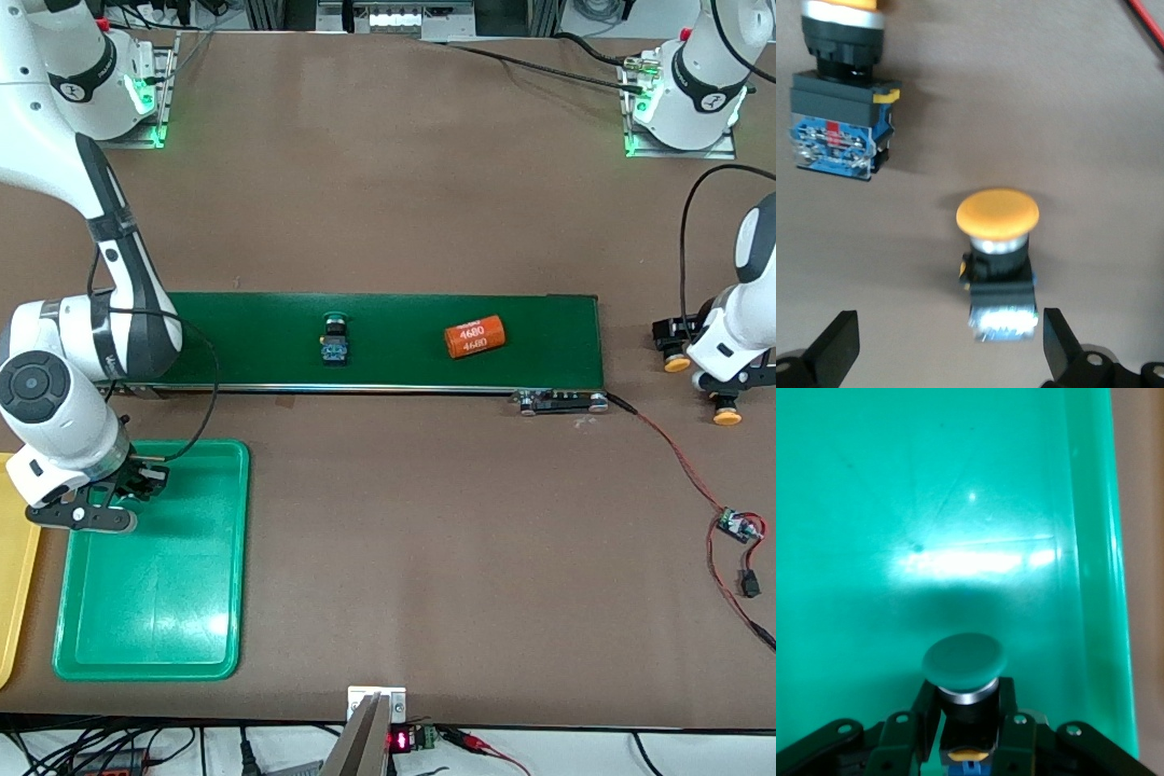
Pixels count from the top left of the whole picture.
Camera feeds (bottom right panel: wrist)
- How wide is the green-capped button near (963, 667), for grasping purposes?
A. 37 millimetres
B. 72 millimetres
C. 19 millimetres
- A. 37 millimetres
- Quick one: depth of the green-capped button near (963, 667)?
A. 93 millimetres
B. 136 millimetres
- B. 136 millimetres
